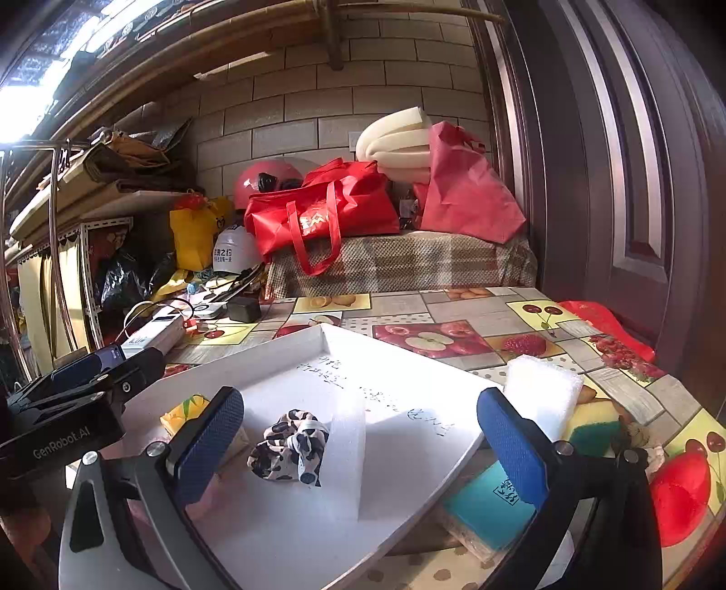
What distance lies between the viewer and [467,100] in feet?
2.74

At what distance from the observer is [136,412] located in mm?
209

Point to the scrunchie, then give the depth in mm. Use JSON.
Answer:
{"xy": [288, 447], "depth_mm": 173}

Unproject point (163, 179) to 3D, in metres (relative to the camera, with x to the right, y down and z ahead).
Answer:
(-0.698, -0.456, 0.739)

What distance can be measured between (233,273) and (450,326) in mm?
683

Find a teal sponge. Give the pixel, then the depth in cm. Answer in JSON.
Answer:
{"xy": [490, 499], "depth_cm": 12.5}

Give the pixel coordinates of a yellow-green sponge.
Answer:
(595, 427)

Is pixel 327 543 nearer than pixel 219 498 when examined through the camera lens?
Yes

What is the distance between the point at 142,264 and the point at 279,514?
3.406ft

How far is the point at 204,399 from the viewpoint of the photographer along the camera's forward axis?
22.2 centimetres

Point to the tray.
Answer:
[454, 459]

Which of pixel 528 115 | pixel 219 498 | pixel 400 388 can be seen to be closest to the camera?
pixel 219 498

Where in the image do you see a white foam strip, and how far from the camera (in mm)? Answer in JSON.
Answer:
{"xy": [347, 459], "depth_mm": 139}

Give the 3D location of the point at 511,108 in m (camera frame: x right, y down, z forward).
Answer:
(0.479, -0.631, 0.621)

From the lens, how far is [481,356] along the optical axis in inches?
13.28

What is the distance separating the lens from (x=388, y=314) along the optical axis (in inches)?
20.09

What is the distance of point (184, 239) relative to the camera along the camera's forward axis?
30.65 inches

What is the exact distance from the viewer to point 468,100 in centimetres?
83.7

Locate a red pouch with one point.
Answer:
(681, 495)

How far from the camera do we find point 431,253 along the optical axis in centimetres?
68.9

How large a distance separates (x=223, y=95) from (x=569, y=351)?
4.694 ft

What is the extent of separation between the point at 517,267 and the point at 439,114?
0.69 m

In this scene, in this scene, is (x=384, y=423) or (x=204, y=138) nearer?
(x=384, y=423)
